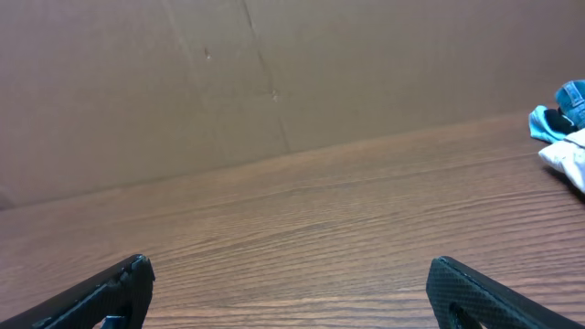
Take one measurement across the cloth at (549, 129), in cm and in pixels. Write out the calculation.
Physical span ≈ 4.6 cm
Edge pixels: (546, 141), (556, 112)
Span in the image = √((556 - 546)² + (141 - 112)²) = 31 px
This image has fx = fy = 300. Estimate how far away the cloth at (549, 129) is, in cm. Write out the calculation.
Distance from the camera = focal length · physical span / span in the image = 300 · 4.6 / 31 = 44.5 cm
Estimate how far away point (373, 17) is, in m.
0.51
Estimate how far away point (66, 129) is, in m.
0.68
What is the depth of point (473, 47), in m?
0.51
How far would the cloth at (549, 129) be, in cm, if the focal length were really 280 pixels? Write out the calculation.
Distance from the camera = focal length · physical span / span in the image = 280 · 4.6 / 31 = 41.5 cm
